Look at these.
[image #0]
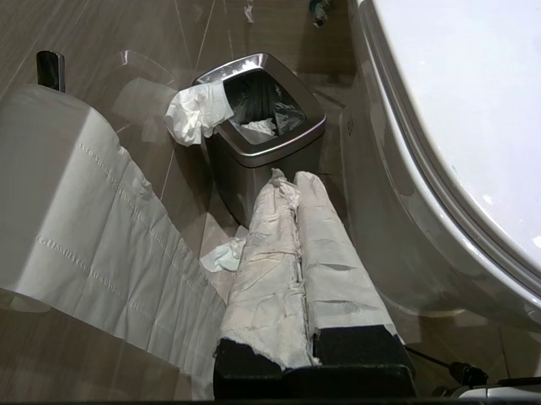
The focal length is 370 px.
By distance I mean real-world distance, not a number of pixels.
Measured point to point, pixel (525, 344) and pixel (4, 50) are 86.7 centimeters apart.
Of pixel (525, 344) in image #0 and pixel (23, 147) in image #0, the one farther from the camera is pixel (525, 344) in image #0.
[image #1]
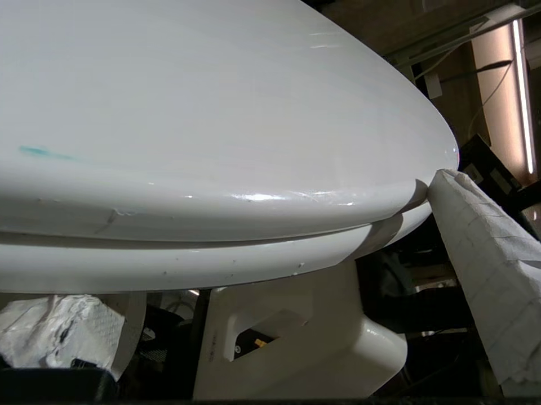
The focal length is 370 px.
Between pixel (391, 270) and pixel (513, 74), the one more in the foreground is pixel (391, 270).
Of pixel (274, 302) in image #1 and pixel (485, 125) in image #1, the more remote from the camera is pixel (485, 125) in image #1.
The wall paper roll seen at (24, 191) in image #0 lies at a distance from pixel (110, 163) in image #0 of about 5.3 centimeters.
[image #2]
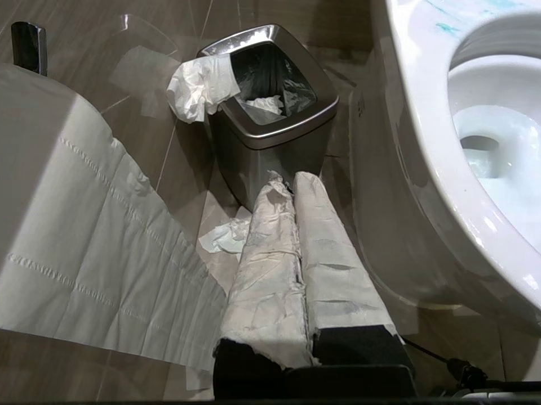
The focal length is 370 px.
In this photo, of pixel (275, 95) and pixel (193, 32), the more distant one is pixel (275, 95).
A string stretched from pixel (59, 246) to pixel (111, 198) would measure 4.3 centimeters.
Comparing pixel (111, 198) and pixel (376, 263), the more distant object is pixel (376, 263).
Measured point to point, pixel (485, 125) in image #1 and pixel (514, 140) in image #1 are 14.3 centimeters apart.
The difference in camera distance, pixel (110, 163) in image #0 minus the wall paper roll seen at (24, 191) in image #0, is 4.6 centimeters.
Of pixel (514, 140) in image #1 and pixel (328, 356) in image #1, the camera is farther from pixel (514, 140) in image #1.
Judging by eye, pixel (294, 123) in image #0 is 66.9 centimeters from the camera.
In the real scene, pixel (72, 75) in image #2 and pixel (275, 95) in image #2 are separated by 47.4 centimeters, point to point.
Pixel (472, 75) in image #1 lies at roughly 140.3 centimeters from the camera.
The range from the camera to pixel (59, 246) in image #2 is 15.4 centimeters.
